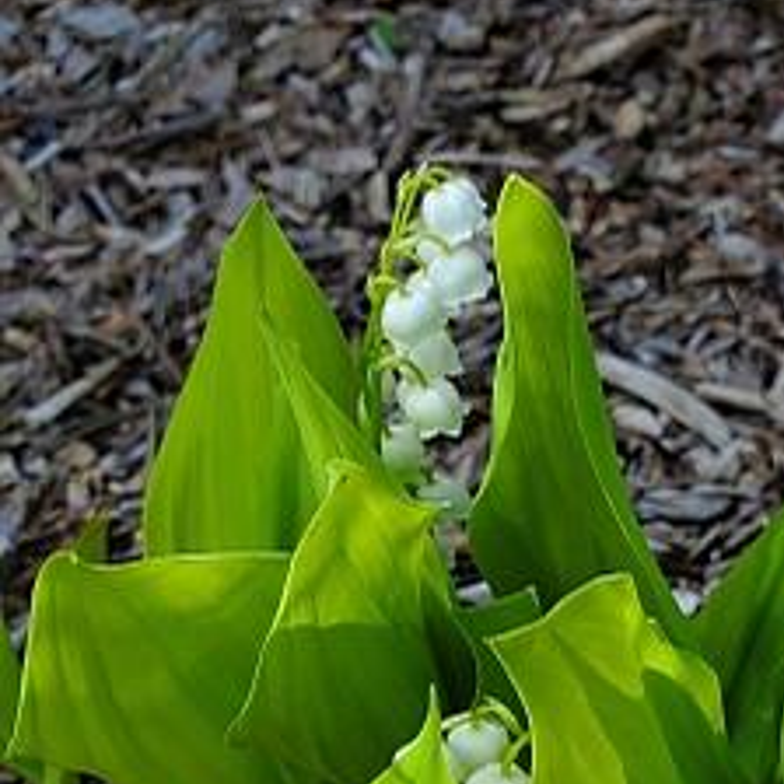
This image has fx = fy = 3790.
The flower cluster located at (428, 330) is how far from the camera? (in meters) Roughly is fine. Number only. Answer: 0.79
